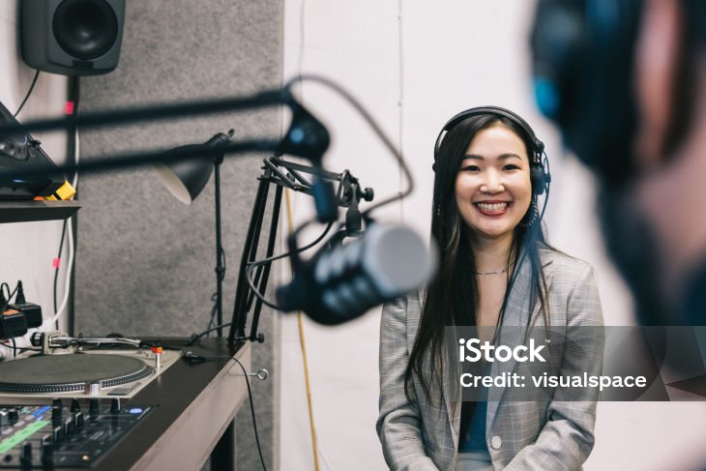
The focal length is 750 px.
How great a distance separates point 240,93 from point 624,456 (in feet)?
4.71

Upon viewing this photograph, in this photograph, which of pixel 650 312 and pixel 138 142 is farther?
pixel 138 142

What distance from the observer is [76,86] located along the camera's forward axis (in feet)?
6.33

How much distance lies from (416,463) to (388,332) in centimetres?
25

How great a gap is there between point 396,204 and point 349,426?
0.63 m

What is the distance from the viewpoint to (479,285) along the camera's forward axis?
4.86ft

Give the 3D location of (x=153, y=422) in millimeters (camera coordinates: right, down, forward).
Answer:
(-248, 232, 927)

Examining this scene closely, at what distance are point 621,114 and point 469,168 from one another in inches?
44.2

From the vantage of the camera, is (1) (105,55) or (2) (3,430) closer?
(2) (3,430)

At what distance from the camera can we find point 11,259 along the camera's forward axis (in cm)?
160

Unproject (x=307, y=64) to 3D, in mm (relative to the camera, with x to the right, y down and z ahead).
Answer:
(-125, -465, 2058)

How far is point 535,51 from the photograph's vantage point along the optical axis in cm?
42

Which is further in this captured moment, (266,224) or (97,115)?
(266,224)

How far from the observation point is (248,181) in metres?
1.90

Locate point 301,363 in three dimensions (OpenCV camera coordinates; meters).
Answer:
(-0.14, 0.35, 2.06)

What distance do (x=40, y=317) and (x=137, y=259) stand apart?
517mm

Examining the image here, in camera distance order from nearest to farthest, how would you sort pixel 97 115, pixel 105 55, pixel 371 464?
pixel 97 115, pixel 105 55, pixel 371 464

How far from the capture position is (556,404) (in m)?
1.34

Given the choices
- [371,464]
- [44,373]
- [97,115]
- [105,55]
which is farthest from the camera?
[371,464]

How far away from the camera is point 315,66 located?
6.74 feet

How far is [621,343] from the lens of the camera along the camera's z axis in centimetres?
180

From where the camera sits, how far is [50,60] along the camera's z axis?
163cm

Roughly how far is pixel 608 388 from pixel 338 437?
2.52 feet
